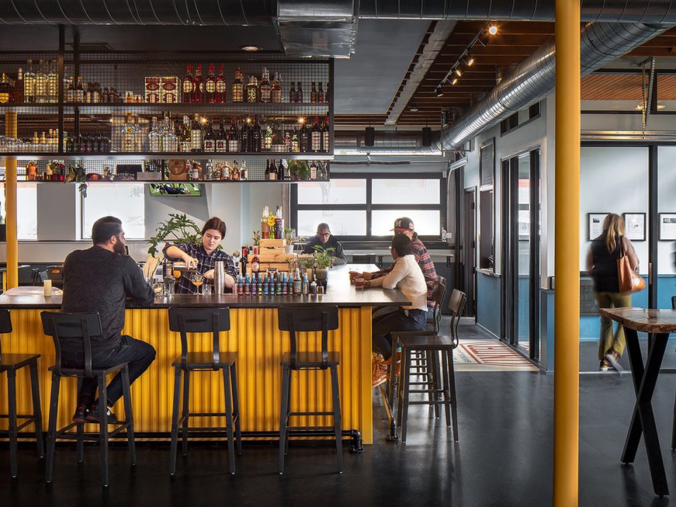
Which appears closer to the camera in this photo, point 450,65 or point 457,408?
point 457,408

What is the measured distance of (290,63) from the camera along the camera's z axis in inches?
226

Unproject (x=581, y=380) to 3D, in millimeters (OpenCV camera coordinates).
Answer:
(2565, 1331, 6749)

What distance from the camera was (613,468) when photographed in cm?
424

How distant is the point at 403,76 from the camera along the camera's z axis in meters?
7.25

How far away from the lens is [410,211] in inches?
494

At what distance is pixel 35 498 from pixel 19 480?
0.38 meters

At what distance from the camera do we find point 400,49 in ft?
19.6

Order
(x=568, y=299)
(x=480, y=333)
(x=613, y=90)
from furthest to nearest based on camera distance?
(x=480, y=333) → (x=613, y=90) → (x=568, y=299)

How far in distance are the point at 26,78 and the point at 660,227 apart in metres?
6.67

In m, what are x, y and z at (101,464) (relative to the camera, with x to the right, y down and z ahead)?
(-1.53, 1.37, 4.17)

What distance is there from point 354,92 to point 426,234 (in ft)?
17.0

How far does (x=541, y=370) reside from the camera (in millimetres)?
7017

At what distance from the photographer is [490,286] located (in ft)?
31.4

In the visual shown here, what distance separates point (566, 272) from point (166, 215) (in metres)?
9.21

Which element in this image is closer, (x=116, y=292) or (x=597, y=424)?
(x=116, y=292)

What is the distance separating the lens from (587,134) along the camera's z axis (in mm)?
6881

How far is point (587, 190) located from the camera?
23.3ft

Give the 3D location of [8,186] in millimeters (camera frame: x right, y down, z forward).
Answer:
(-3921, -796, 7686)

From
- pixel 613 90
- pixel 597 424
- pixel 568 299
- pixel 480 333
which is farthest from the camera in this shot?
pixel 480 333

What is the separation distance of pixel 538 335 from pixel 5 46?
6446mm

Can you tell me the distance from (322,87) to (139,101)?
167 centimetres

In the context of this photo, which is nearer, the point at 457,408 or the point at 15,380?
the point at 15,380
